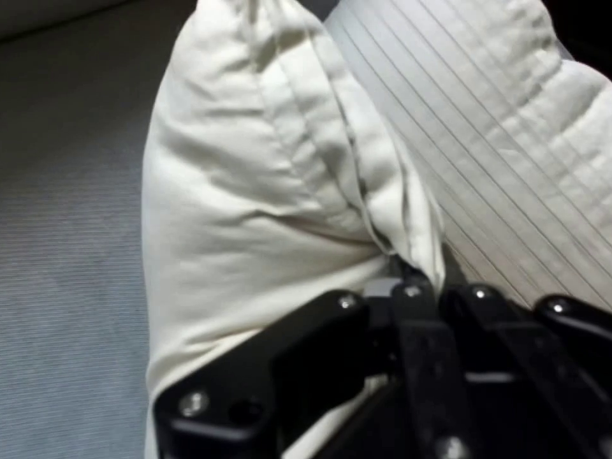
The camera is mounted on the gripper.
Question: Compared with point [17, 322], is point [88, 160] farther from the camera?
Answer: yes

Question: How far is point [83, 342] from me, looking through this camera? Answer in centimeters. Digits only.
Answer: 34.6

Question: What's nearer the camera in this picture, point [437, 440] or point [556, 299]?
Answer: point [437, 440]

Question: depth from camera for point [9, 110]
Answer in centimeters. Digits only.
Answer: 39.4

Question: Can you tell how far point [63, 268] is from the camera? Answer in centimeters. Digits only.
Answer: 36.1

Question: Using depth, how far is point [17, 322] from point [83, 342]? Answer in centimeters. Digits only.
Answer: 4.5

